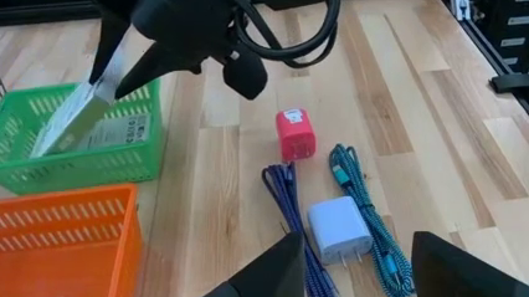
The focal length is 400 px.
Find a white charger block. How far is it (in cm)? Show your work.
Location: (340, 231)
Edge pixels: (331, 200), (349, 258)
Span in the image = √((349 - 331)² + (258 - 200)²) = 61 px
True span ≈ 5.0 cm
Depth = focal length · true span / span in the image = 400 · 5.0 / 61 = 32.8 cm
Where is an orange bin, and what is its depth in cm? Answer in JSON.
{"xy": [31, 256], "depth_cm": 33.2}
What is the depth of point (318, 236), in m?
0.32
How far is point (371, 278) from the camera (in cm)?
31.8
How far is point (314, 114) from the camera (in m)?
0.46
